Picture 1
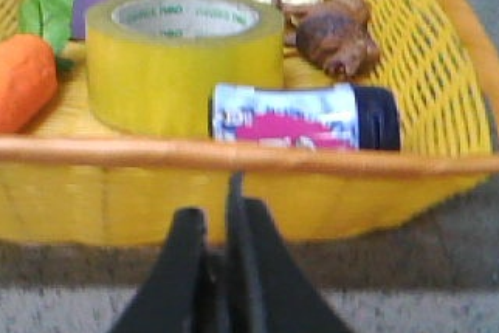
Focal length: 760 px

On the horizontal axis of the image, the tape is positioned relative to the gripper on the left.
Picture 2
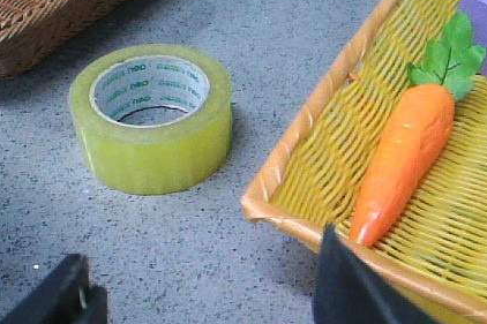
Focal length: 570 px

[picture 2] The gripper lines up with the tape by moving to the left.
